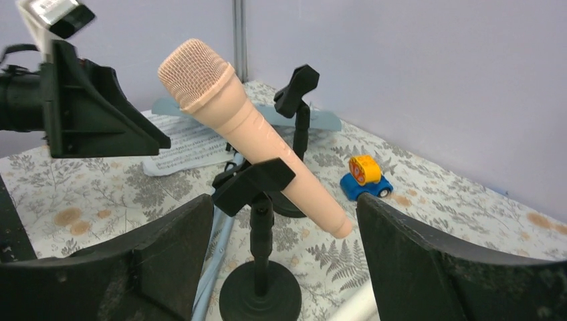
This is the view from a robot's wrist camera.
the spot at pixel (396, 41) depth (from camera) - 0.63 m
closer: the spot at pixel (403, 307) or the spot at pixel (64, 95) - The spot at pixel (403, 307)
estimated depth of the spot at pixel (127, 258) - 0.07 m
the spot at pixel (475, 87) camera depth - 0.56 m
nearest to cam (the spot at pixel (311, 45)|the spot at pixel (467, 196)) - The spot at pixel (467, 196)
